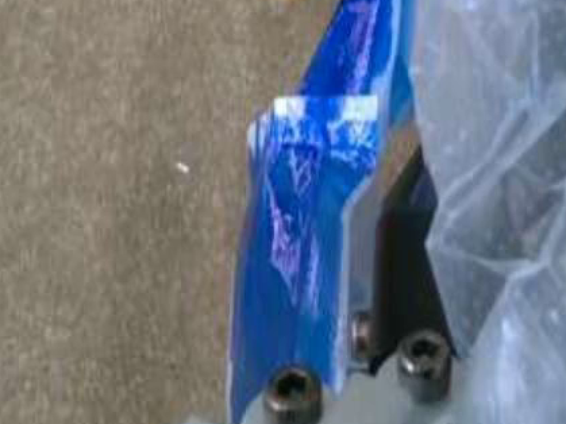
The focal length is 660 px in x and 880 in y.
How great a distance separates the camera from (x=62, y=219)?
1.305 ft

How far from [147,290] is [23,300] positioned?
0.063 m

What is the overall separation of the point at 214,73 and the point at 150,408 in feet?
0.507

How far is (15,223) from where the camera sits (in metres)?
0.397

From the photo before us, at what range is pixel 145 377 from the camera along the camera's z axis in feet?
1.224

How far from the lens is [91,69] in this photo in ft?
1.391

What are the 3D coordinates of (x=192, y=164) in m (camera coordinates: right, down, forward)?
(-0.051, -0.021, 0.407)

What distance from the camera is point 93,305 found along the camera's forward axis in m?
0.384

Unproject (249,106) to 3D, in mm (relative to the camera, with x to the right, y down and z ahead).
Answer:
(-19, -49, 419)

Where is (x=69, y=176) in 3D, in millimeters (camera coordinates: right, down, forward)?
(-118, -16, 405)

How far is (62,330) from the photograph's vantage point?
0.381 meters

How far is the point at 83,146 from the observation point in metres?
0.410

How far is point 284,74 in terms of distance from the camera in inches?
16.73

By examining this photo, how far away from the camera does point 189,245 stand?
0.393m
